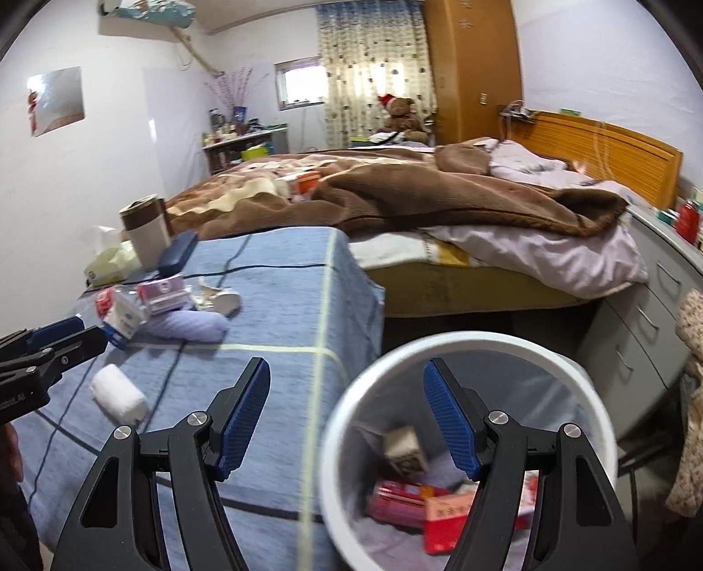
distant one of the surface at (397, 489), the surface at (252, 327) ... The surface at (252, 327)
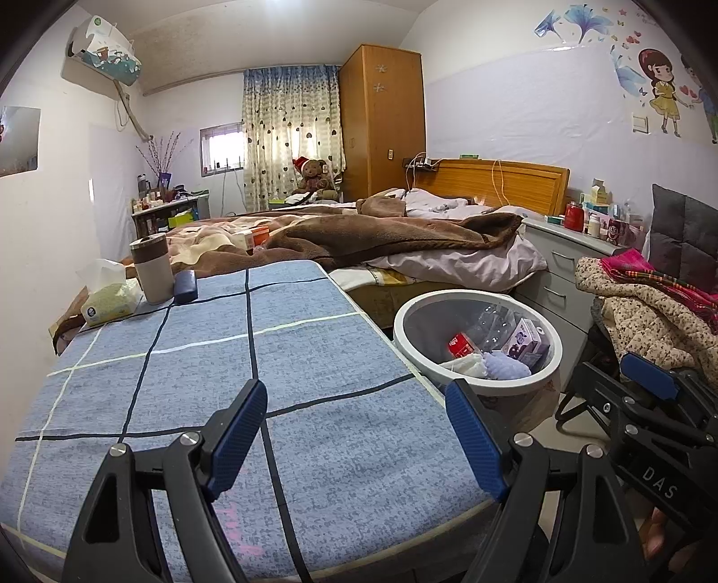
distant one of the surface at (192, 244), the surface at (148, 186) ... The surface at (148, 186)
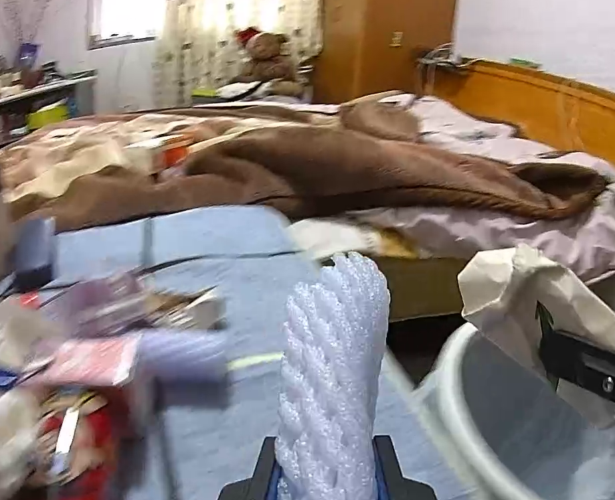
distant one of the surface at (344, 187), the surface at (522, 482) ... The surface at (344, 187)
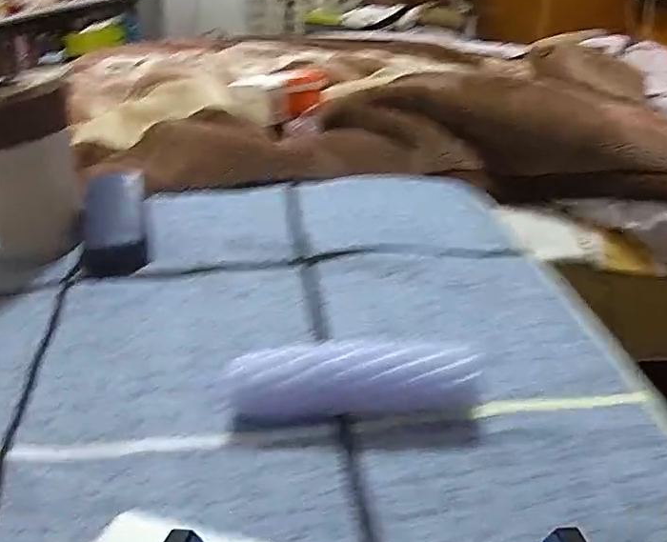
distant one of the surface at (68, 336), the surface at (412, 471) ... The surface at (68, 336)
